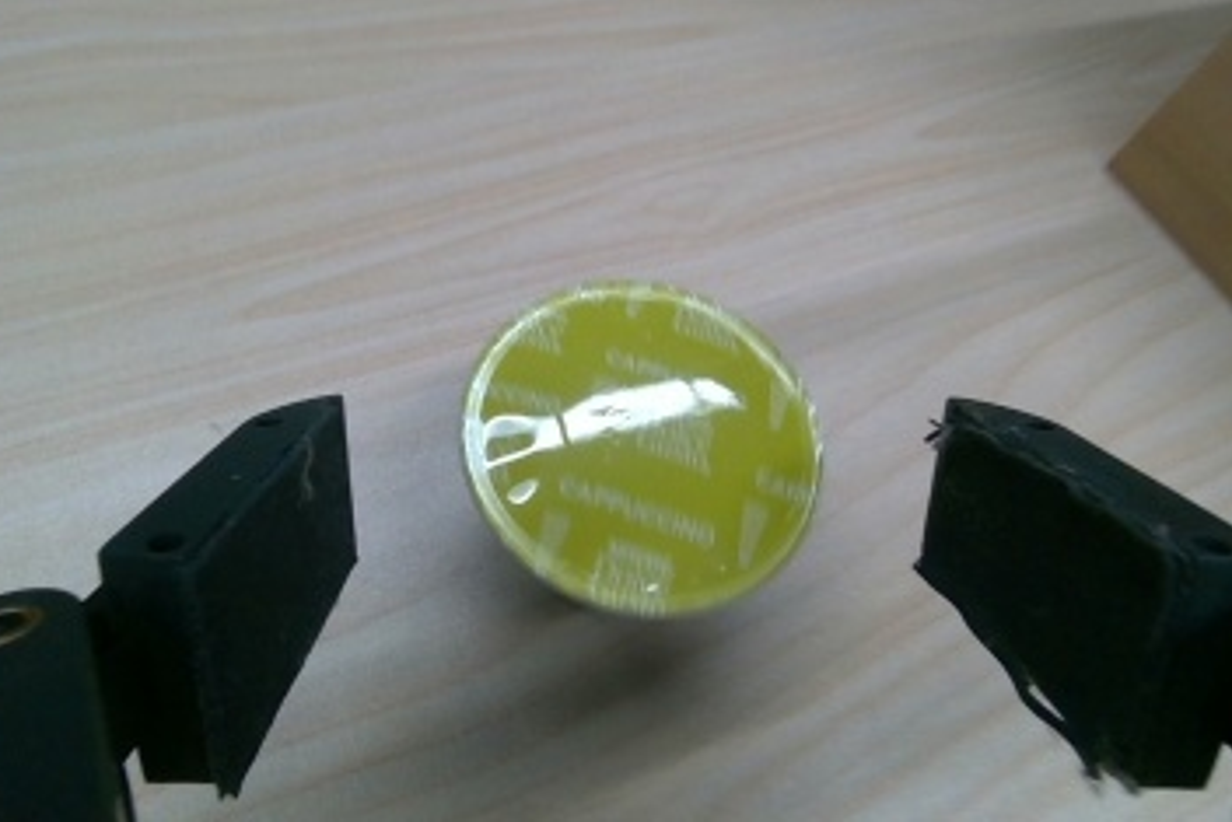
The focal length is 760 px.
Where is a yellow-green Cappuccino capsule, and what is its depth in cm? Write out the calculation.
Position in the image: (642, 431)
Opposite edges: (463, 449), (820, 449)
Size in pixels = 820 - 463 = 357 px
Real size ≈ 4.8 cm
Depth = focal length * real size / size in pixels = 760 * 4.8 / 357 = 10.2 cm
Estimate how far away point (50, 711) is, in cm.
5.2
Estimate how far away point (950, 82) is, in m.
0.217
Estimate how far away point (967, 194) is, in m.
0.193
